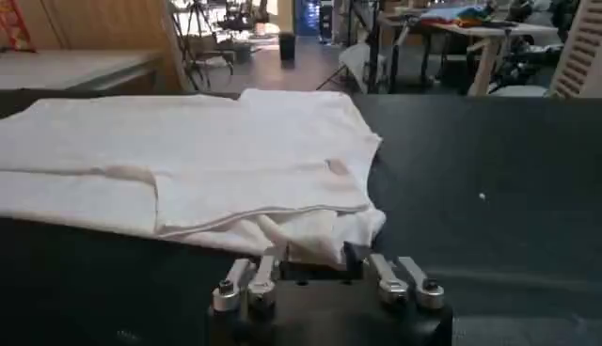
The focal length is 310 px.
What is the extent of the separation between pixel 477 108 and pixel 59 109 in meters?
0.727

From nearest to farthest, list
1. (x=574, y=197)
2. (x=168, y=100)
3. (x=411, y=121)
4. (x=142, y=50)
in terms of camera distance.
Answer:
(x=574, y=197), (x=411, y=121), (x=168, y=100), (x=142, y=50)

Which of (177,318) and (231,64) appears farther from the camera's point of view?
(231,64)

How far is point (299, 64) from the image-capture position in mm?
4697

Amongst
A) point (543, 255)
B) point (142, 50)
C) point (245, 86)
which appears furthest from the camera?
point (245, 86)

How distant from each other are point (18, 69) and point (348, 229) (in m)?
1.176

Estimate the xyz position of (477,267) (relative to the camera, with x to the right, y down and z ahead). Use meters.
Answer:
(0.128, 0.066, 0.223)

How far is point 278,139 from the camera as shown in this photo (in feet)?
1.346

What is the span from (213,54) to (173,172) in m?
5.280

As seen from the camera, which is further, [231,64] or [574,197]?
[231,64]

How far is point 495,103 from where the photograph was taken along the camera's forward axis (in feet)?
1.671

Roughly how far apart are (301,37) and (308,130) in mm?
7177

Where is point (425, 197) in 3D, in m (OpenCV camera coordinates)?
(0.119, 0.020, 0.298)

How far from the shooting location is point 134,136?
1.442 feet

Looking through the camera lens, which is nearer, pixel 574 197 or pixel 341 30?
pixel 574 197

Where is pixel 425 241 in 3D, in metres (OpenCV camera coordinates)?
(0.100, 0.052, 0.249)

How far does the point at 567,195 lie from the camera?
0.292m

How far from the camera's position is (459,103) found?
20.28 inches

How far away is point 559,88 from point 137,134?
4.644ft

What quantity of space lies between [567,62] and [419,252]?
1.335 m

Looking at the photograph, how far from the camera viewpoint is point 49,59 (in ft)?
3.422

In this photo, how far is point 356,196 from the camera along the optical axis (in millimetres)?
277

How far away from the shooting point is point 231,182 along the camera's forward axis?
0.317 meters
